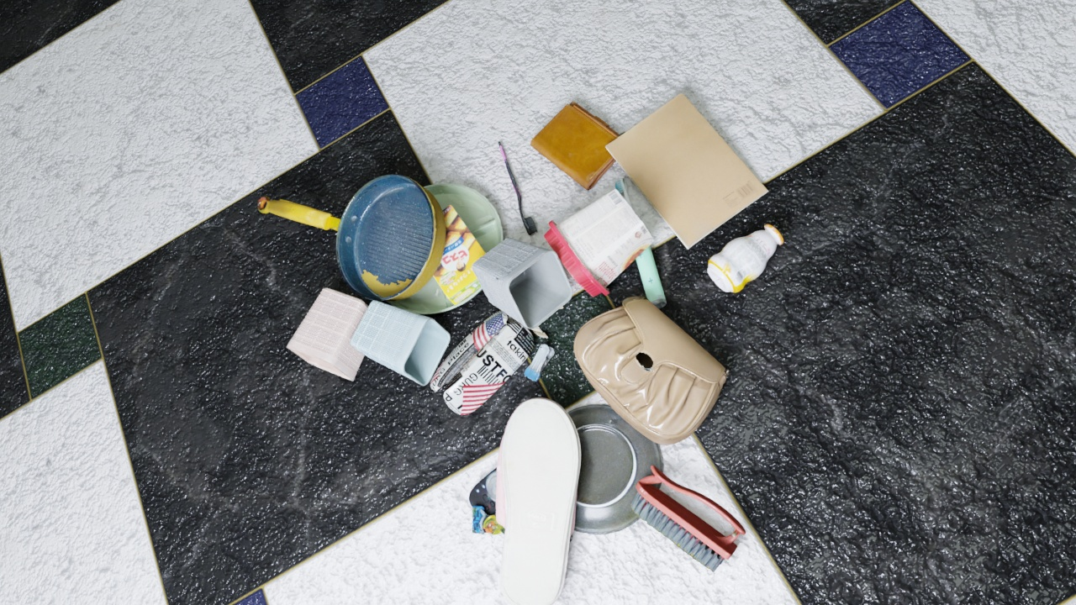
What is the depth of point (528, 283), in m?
1.069
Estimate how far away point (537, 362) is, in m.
1.126
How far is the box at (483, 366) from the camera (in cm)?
115.1
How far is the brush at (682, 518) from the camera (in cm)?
98.8
